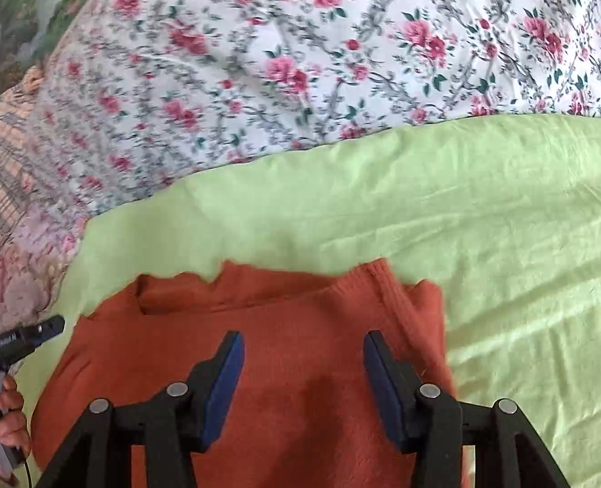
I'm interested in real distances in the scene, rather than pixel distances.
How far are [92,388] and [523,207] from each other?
0.426m

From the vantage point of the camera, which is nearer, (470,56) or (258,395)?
(258,395)

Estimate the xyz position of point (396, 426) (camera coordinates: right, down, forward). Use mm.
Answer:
(28, 53, 65)

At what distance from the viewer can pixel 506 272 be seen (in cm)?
14.2

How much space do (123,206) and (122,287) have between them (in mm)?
179

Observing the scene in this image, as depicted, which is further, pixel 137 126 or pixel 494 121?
pixel 137 126

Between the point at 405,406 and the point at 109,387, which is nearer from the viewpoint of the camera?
the point at 405,406

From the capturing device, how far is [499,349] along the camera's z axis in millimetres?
120

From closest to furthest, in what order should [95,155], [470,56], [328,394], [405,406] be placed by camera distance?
1. [405,406]
2. [328,394]
3. [470,56]
4. [95,155]

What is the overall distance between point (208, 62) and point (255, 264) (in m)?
0.219

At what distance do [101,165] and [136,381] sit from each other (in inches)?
14.14

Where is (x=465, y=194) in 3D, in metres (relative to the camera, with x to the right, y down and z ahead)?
(0.128, -0.041, 0.188)

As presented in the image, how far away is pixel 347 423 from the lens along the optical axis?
0.127 meters

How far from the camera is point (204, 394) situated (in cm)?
7.3

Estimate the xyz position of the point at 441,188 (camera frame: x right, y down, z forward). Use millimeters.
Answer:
(113, -47, 201)

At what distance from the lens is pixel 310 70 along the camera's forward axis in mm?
236

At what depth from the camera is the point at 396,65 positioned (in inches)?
8.40

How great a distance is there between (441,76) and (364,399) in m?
0.276

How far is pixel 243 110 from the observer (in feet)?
0.916

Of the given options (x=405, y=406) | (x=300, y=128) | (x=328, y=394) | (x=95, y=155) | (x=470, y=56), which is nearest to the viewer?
(x=405, y=406)

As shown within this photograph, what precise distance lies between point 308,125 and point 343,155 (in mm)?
56

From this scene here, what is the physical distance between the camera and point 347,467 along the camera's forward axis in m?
0.108

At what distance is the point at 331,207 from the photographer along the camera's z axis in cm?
24.0
